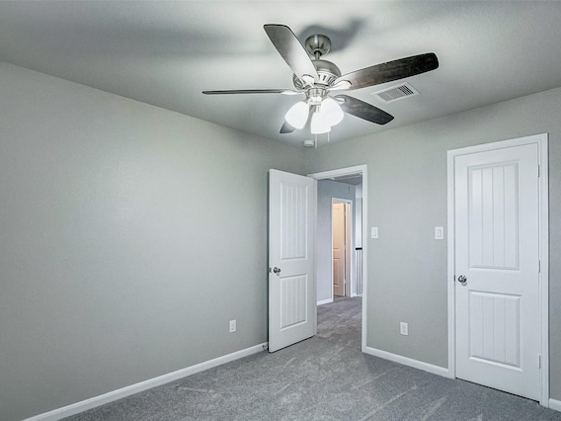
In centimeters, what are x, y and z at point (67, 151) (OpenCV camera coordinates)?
(-155, -43, 253)

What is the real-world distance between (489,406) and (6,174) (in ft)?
12.4

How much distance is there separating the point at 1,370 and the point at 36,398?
12.1 inches

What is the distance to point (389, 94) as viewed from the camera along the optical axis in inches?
104

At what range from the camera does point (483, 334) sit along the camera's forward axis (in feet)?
9.44

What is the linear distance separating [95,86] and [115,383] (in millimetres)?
2301

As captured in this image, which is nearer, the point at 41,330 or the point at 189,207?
the point at 41,330

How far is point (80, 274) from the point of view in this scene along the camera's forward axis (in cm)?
256

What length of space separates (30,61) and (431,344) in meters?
3.88

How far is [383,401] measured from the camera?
8.55 ft

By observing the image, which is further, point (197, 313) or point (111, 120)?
point (197, 313)

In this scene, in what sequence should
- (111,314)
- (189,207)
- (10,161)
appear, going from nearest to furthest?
(10,161)
(111,314)
(189,207)

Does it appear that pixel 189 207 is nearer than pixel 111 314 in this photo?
No

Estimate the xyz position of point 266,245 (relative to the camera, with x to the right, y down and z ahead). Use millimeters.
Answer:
(-161, 402, 3900)

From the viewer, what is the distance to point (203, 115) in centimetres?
320

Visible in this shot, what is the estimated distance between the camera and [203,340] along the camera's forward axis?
3280mm

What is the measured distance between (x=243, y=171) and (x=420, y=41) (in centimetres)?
222

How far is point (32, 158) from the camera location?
7.79ft

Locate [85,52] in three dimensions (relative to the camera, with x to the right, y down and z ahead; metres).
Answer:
(-1.20, -0.97, 2.13)

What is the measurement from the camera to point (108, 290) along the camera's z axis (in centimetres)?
269

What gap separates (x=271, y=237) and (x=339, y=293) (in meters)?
3.78

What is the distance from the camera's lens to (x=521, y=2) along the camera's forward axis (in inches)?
62.5

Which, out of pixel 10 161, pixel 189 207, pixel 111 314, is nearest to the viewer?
pixel 10 161
